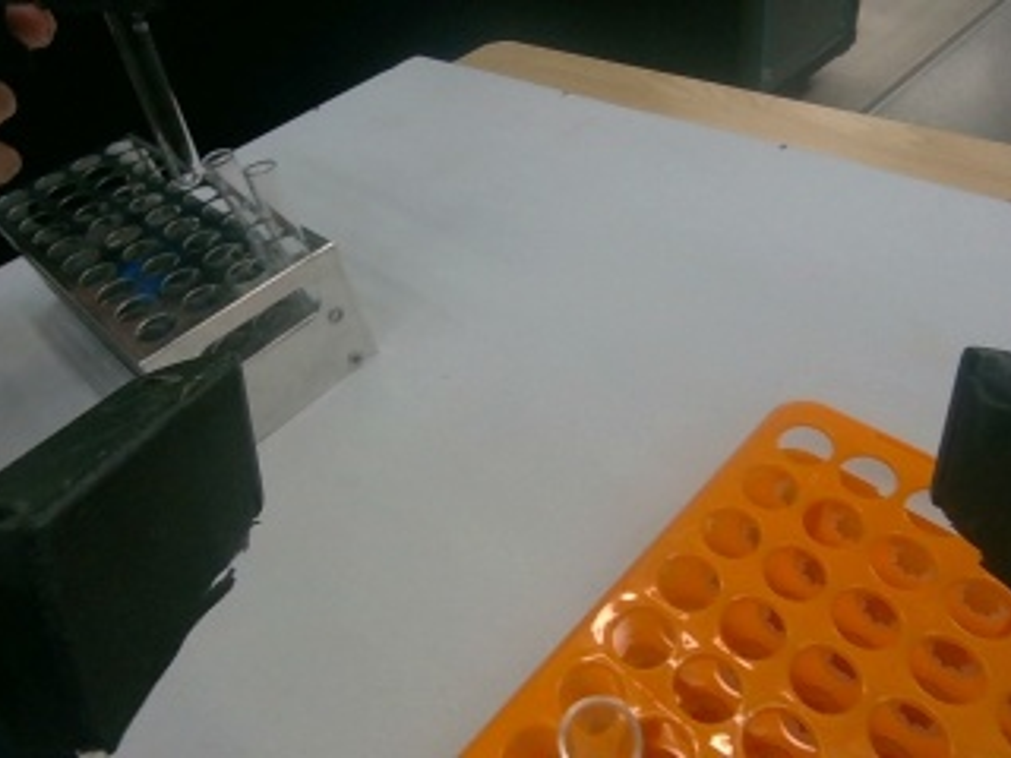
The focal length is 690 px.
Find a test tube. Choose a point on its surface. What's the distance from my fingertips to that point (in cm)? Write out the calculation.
Where the fingertips would meet: pixel (600, 418), depth: about 11.2 cm
Test tube: pixel (589, 724), depth: about 18.7 cm
Ahead = object depth - fingertip depth = 18.7 - 11.2 = 7.5 cm
Right of the fingertips: about 0.3 cm
Down from the fingertips: about 8.8 cm
Distance = sqrt(ahead^2 + right^2 + down^2) = sqrt(7.5^2 + 0.3^2 + 8.8^2) = 11.6 cm
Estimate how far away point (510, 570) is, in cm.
27.6
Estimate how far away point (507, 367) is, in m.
0.357
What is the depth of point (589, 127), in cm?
52.6
